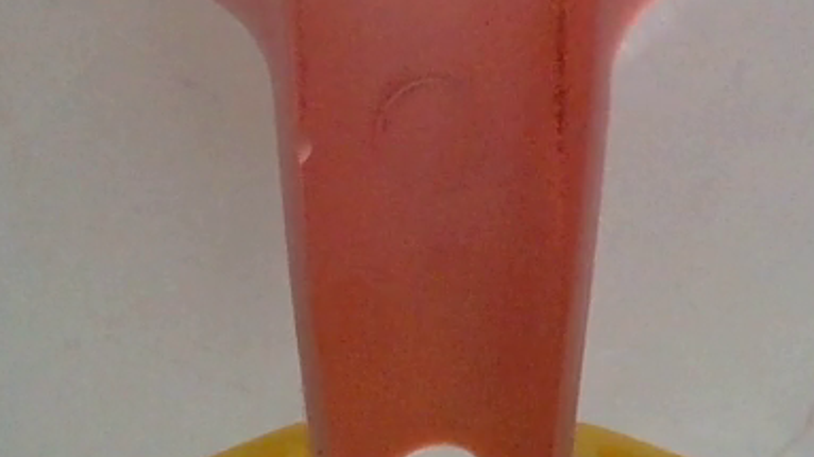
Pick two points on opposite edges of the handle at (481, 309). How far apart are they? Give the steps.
True span ≈ 2.4 cm
Opposite edges: (297, 300), (583, 315)
Span in pixels = √((583 - 297)² + (315 - 300)²) = 286 px
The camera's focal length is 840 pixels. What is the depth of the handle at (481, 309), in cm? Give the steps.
Depth = focal length · true span / span in pixels = 840 · 2.4 / 286 = 7.0 cm
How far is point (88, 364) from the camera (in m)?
0.132
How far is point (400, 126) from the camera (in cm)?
6.9
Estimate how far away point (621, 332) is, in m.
0.143
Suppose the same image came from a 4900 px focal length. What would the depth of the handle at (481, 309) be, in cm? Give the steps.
Depth = focal length · true span / span in pixels = 4900 · 2.4 / 286 = 41.1 cm
